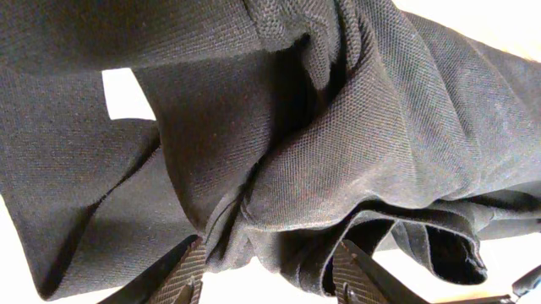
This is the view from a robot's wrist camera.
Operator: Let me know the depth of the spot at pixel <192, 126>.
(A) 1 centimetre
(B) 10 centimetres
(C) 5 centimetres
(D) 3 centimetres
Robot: (B) 10 centimetres
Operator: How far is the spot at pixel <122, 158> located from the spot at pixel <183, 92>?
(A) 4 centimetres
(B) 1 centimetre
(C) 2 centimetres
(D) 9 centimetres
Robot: (A) 4 centimetres
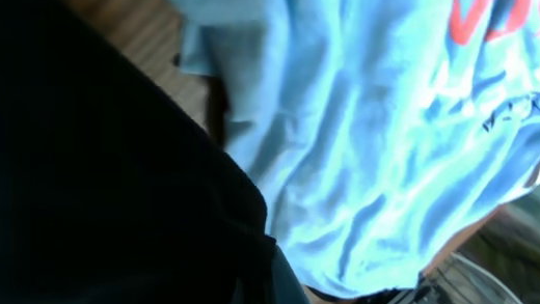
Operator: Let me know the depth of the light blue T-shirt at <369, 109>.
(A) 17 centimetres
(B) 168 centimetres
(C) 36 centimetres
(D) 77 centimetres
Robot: (A) 17 centimetres
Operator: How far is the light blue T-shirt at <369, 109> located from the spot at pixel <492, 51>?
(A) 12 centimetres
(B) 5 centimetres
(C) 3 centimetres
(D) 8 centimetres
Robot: (D) 8 centimetres
